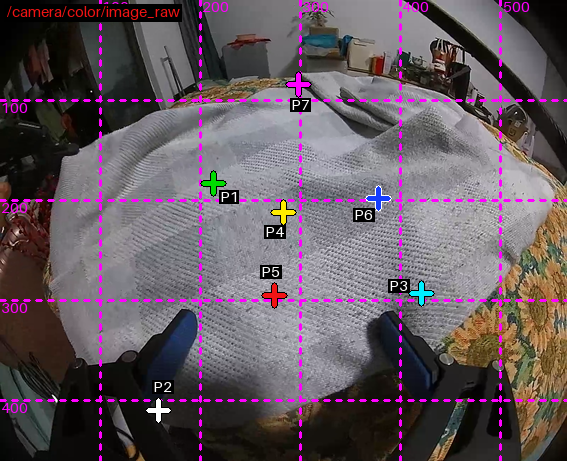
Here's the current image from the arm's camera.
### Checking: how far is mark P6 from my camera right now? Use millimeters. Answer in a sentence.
In this image, the depth of mark P6 is roughly 141 mm.

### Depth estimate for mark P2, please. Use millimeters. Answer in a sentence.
The z-distance from the camera to mark P2 is 91 mm.

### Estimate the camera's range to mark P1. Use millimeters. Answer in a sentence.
The distance between the camera and mark P1 comes out to 173 mm.

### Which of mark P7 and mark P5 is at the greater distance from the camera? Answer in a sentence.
Between mark P7 and mark P5, the one lying at greater depth is mark P7.

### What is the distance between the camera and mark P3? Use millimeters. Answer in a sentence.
Mark P3 has a depth from the camera of 107 mm.

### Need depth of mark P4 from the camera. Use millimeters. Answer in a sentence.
Along the camera's viewing axis, mark P4 is 154 mm out.

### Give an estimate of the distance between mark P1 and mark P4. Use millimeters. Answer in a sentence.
Taking depth into account, mark P1 and mark P4 are 69 mm apart.

